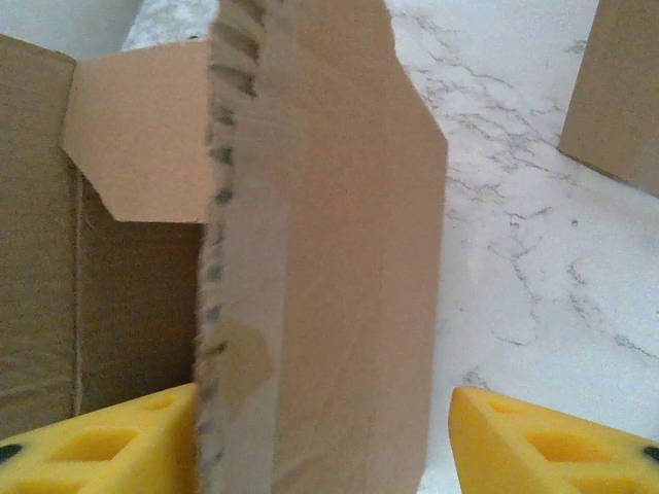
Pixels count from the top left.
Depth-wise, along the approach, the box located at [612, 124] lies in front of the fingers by 180 mm.
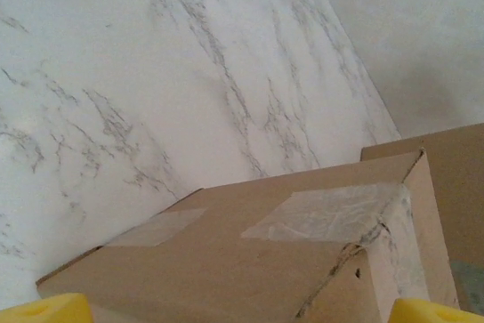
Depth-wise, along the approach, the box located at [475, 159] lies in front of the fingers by 268 mm.
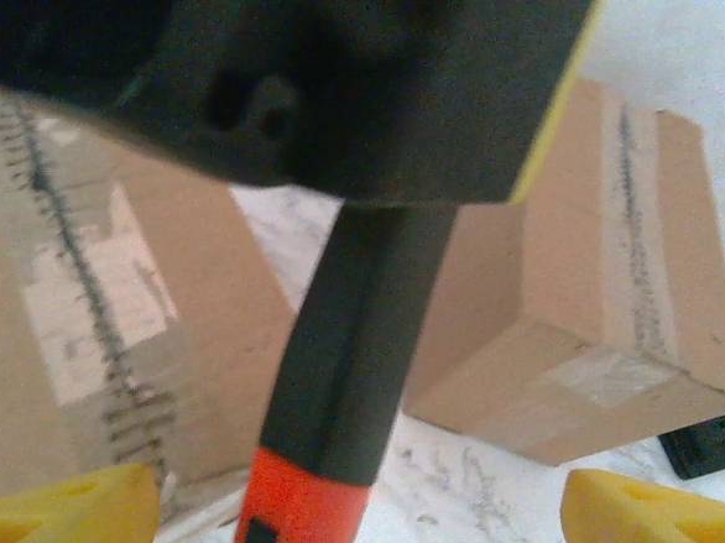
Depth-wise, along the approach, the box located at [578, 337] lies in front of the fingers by 139 mm.
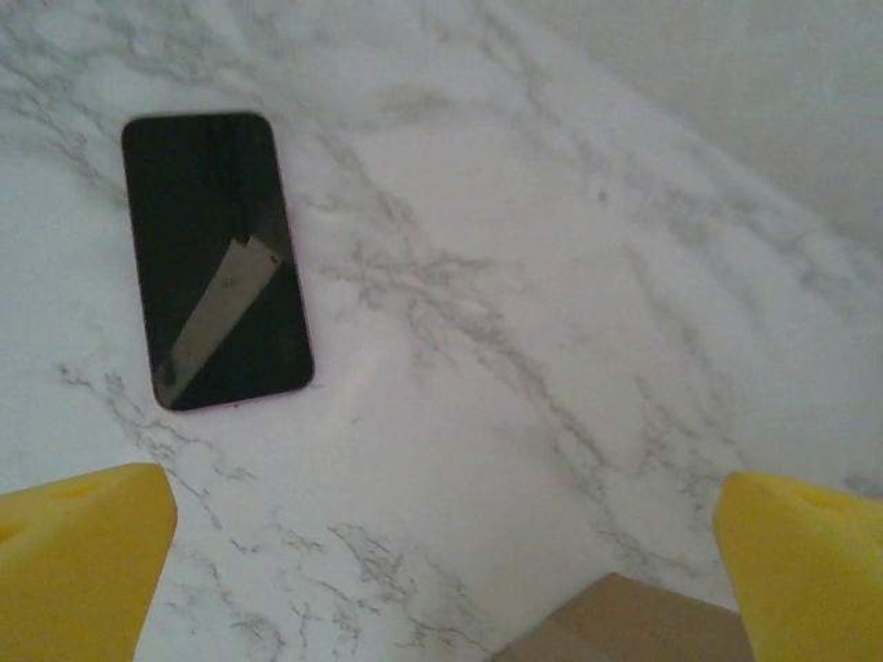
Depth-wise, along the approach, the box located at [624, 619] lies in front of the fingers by 69 mm.
